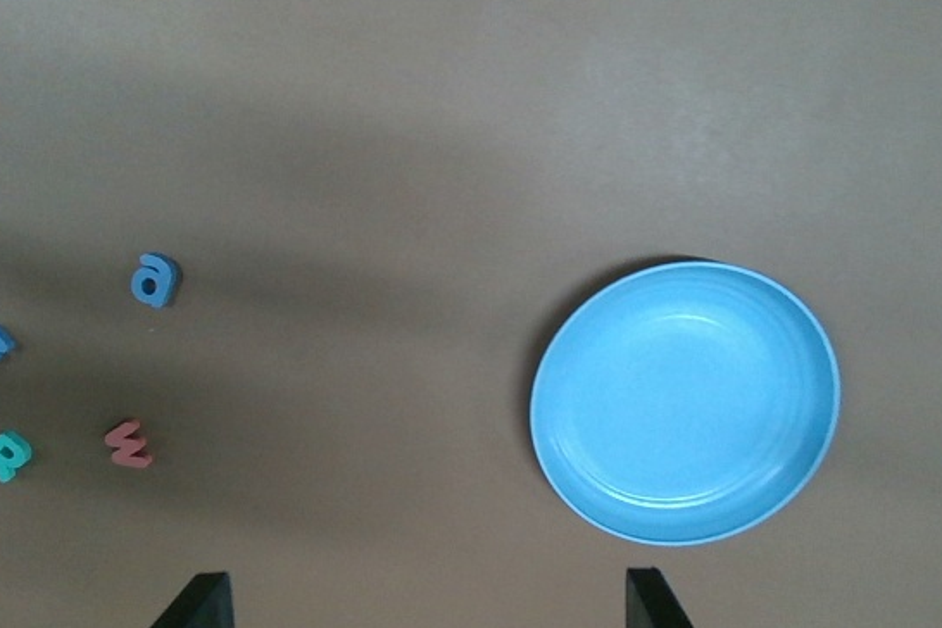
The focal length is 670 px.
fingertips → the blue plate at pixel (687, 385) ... 322 millimeters
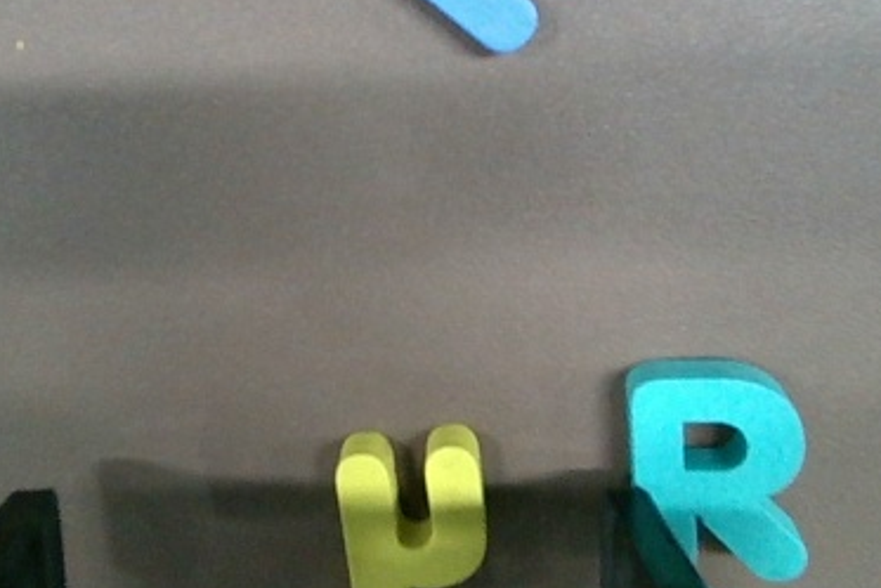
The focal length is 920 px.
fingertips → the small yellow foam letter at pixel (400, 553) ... 21 millimeters
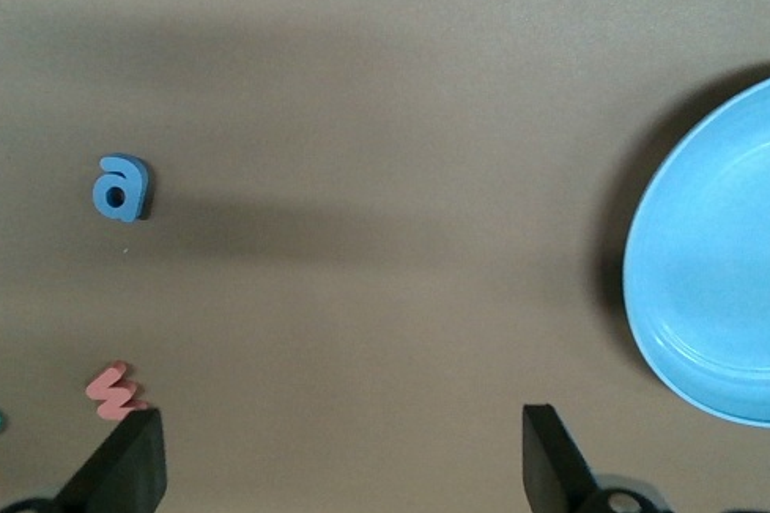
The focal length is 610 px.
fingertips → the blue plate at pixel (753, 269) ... 267 millimeters
